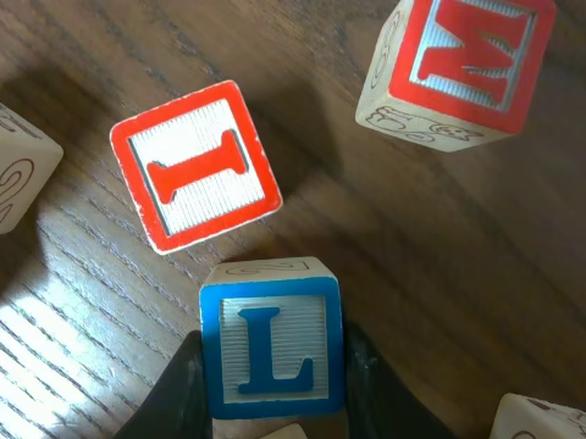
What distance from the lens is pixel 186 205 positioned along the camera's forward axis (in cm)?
8.3

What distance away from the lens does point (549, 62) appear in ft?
0.398

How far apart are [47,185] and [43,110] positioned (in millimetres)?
22

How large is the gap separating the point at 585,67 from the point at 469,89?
0.062 metres

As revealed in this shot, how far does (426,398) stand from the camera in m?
0.122

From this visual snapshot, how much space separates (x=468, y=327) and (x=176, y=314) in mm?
87

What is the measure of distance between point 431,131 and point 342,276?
0.153ft

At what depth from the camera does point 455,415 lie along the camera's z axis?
123 mm

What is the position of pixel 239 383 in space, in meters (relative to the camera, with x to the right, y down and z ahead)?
(-0.012, 0.035, 0.085)

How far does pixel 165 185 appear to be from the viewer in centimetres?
8.2

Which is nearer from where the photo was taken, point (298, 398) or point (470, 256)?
point (298, 398)

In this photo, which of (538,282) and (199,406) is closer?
(199,406)

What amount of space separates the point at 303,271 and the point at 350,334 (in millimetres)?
17

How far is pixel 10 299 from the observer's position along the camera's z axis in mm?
109

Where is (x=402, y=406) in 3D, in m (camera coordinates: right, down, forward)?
(0.017, 0.029, 0.062)

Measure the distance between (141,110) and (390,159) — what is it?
7.3 centimetres

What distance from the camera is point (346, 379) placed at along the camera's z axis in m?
0.083

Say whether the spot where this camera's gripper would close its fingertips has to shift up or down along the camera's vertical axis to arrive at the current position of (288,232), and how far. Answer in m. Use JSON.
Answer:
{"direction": "up", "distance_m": 0.031}

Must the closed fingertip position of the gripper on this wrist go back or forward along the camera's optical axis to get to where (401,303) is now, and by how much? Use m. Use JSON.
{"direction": "forward", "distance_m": 0.026}

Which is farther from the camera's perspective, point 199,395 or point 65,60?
point 65,60

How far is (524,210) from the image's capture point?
0.402ft

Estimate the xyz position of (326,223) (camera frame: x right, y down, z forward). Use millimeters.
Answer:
(10, 1, 117)

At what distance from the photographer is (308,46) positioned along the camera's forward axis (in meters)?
0.114

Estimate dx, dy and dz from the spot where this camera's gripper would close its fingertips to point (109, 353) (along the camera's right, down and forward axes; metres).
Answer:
(-0.046, 0.005, 0.018)

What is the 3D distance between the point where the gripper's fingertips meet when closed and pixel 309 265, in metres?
0.026
